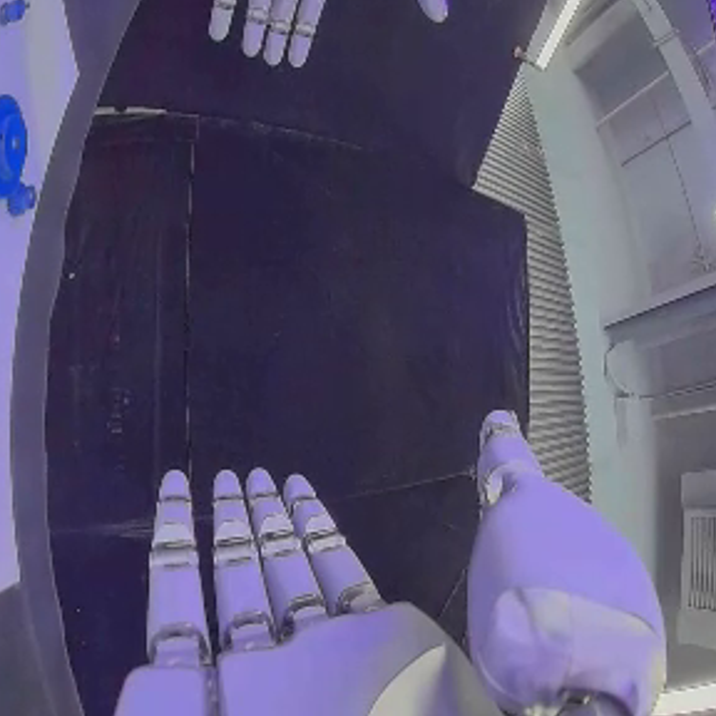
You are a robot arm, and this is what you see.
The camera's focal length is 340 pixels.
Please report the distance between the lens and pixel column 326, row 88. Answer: 87.8 centimetres
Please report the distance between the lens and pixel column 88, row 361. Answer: 67.1 centimetres
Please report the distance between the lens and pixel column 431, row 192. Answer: 108.9 centimetres
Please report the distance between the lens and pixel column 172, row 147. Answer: 82.0 centimetres
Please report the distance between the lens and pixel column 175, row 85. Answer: 80.3 centimetres
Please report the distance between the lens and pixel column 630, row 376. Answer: 156.4 centimetres
